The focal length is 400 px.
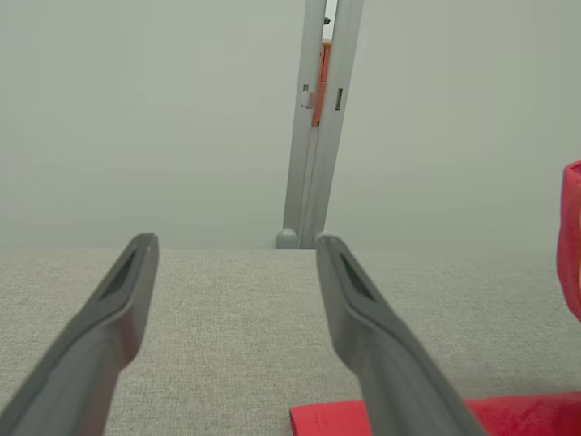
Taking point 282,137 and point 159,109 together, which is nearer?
point 159,109

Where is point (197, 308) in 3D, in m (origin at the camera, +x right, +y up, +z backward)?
(-0.074, -0.073, -0.312)

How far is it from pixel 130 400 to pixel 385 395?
206 millimetres

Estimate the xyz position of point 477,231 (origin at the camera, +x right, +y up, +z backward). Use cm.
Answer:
(35.6, -2.5, -82.1)

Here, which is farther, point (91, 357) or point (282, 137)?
point (282, 137)

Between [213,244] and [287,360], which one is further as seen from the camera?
[213,244]

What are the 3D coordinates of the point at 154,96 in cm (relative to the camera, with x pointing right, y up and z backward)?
(-21.5, 19.6, -61.0)

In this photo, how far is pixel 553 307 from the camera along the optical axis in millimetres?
381

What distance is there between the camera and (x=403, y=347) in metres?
0.07

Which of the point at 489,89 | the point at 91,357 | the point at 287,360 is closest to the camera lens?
the point at 91,357

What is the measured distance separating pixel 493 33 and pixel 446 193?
265 mm

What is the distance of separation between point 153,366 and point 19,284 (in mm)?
170

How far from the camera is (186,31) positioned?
0.58 metres

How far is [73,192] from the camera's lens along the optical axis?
0.65 metres

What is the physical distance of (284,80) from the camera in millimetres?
644

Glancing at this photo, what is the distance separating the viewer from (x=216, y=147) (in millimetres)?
667

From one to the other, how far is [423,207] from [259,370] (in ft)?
1.94

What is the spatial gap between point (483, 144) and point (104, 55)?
64.6 centimetres

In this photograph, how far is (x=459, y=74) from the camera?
678 millimetres

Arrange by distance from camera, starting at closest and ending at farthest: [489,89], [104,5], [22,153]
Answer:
[104,5] < [22,153] < [489,89]

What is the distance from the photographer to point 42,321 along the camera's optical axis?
27.6cm

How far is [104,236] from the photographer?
2.266ft

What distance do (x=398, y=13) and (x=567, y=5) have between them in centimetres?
26.7
